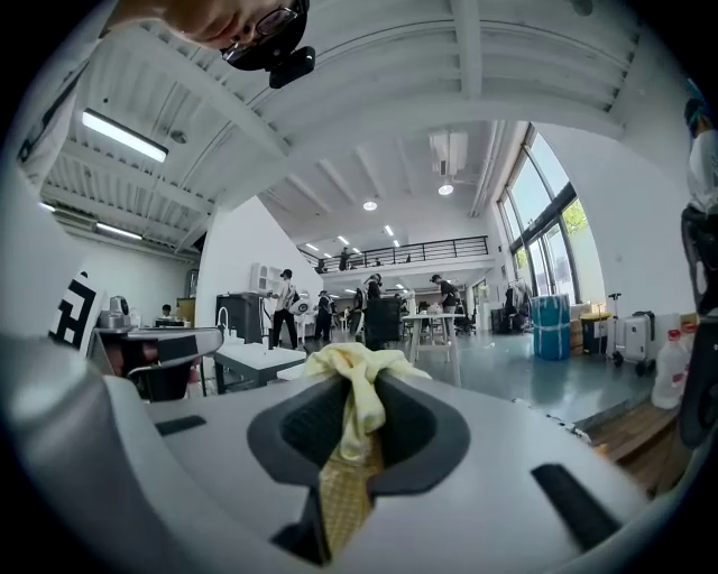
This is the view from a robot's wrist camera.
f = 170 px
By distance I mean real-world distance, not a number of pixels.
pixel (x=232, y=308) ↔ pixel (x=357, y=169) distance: 6.4 m
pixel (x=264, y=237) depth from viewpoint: 3.8 m
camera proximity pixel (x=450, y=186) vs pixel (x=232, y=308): Pixel (x=232, y=308)
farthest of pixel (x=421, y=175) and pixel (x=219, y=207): Pixel (x=421, y=175)
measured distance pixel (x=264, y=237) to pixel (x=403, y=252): 5.2 m
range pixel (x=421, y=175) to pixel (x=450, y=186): 1.2 m
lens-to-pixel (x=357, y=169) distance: 5.8 m
